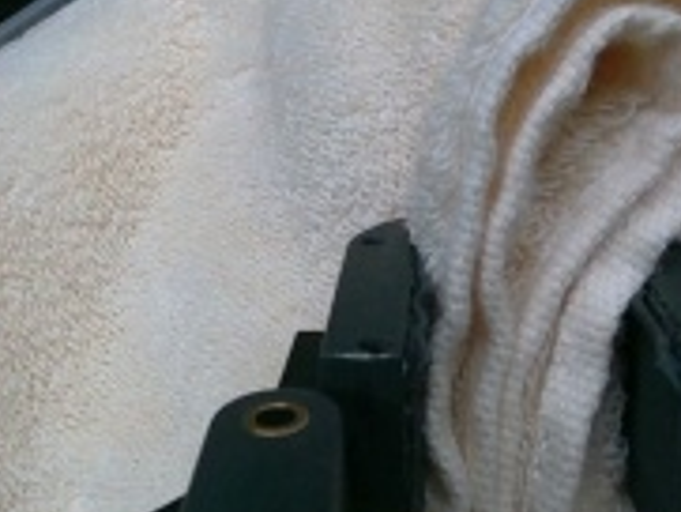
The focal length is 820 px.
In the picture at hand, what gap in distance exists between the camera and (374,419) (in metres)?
0.076

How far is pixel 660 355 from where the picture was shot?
0.248 ft

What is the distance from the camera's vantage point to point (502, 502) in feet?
0.280

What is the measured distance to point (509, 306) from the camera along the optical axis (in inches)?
3.41

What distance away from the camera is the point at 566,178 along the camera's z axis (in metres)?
0.089

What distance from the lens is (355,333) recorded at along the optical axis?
7.9 centimetres

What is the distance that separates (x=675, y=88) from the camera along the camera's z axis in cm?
8.8

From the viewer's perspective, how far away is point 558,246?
87 millimetres

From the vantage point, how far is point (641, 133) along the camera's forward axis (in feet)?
0.288
